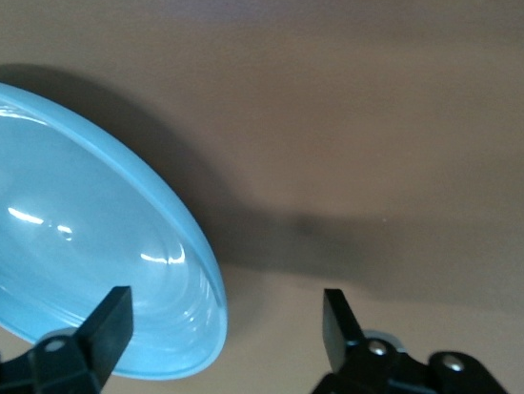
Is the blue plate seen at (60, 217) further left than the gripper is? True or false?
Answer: True.
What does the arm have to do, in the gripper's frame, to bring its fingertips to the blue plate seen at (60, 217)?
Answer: Left by 3.4 inches, then up by 1.2 inches, then forward by 1.0 inches.
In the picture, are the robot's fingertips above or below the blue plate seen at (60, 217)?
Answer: Below.
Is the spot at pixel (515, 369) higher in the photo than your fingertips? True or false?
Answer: False.
